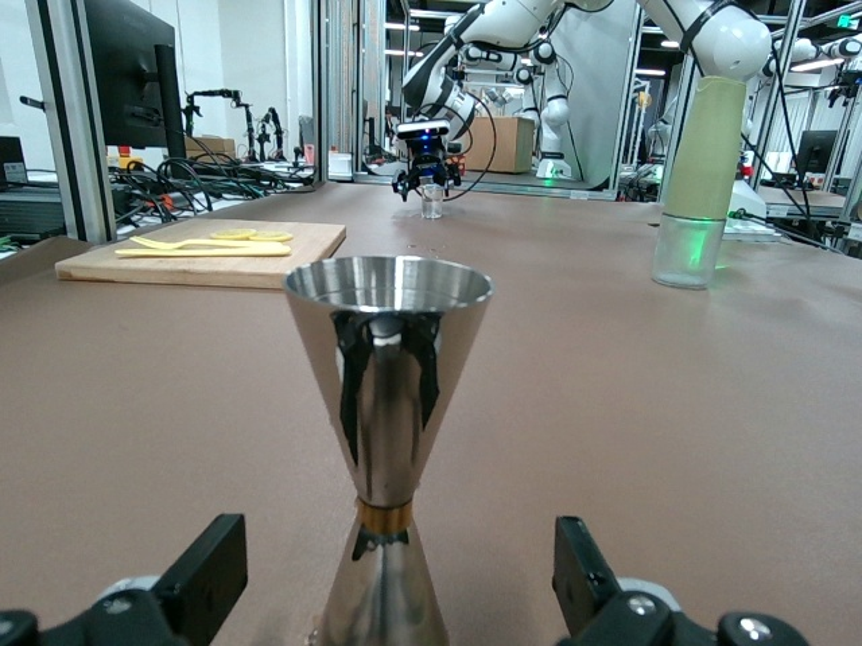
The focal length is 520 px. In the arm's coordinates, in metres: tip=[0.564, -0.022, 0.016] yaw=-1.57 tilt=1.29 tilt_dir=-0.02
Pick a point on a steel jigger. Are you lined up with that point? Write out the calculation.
Steel jigger: pixel (387, 390)
Going straight down, the gripper lands at: (403, 525)
Gap right in the picture ≈ -0.002 m
Gap up in the picture ≈ -0.036 m, after correcting for the viewing angle (in raw pixels, the point is above the landing spot)
Picture right, in the arm's axes = (cos(yaw), sin(yaw)) = (cos(-1.57), sin(-1.57)) = (0.001, -1.000)
Picture up, in the arm's axes = (-sin(yaw), cos(yaw)) = (1.000, 0.001)
Move = gap right × picture right + gap up × picture up = -0.002 × (0.001, -1.000) + (-0.036) × (1.000, 0.001) = (-0.036, 0.002) m
New position = tip + move = (0.564, -0.022) + (-0.036, 0.002) = (0.528, -0.020) m
Distance to move = √((-0.036)² + 0.002²) = 0.036 m
Lined up (within 0.02 m)? 0.036 ≥ 0.02, so no
